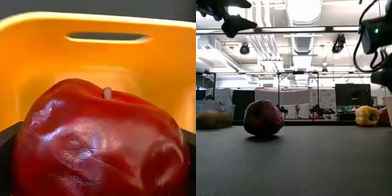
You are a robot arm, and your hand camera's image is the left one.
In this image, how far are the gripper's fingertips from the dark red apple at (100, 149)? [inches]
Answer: Around 1.9 inches
